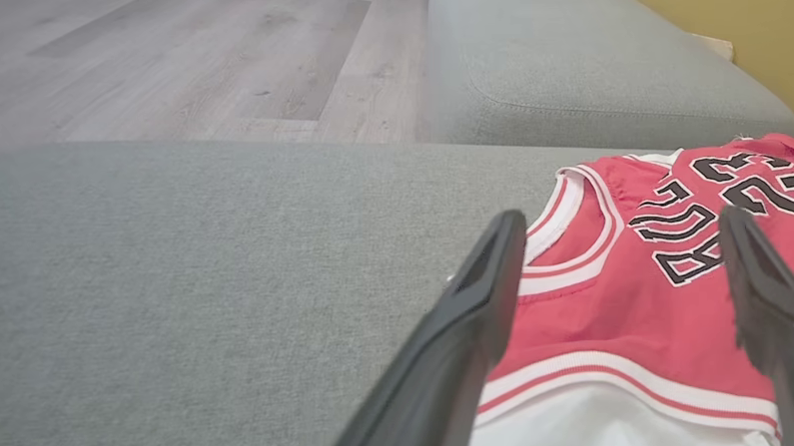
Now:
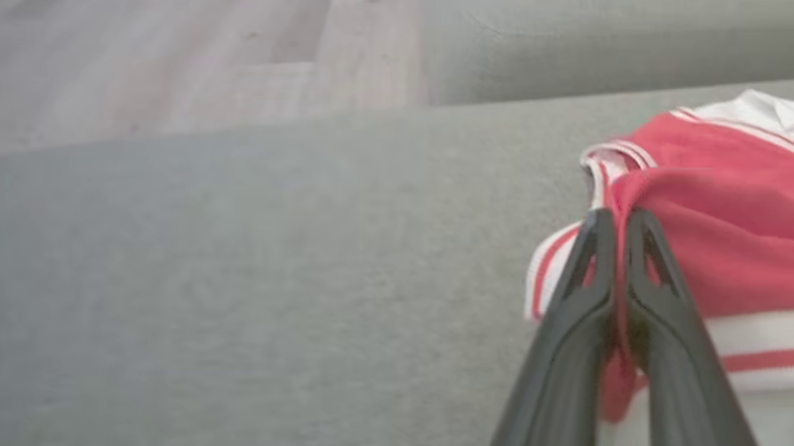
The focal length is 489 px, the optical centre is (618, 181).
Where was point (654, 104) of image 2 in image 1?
[609, 153]
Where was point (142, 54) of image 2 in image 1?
[160, 99]
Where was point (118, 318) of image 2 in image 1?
[238, 230]
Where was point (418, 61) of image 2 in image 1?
[414, 129]
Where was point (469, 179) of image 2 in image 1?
[474, 180]
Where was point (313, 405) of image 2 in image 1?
[373, 281]
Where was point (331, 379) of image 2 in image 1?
[384, 270]
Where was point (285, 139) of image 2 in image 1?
[342, 146]
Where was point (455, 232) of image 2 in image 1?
[465, 207]
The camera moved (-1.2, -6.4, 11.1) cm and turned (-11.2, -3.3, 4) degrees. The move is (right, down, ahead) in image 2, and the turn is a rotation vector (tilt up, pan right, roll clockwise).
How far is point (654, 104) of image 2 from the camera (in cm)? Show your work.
Same point in image 1: (609, 153)
Lens distortion: small
With the camera's turn undone = (609, 153) rotated by (11.2, 3.3, -4) degrees = (632, 54)
Disparity in y = 54 - 104 = -50 px
Pixels from centre = 54 - 181 = -127 px
Depth = (focal length * move down - pixels from centre * move ahead) / disparity = (489 * (-6.4) - (-127) * 11.1) / (-50) = (-3129.6 - (-1409.7)) / (-50) = -1719.9 / (-50) = 34.4 cm
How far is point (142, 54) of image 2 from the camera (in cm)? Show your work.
Same point in image 1: (160, 99)
Lens distortion: too large to triangulate
Depth by eye ~ 97.6 cm
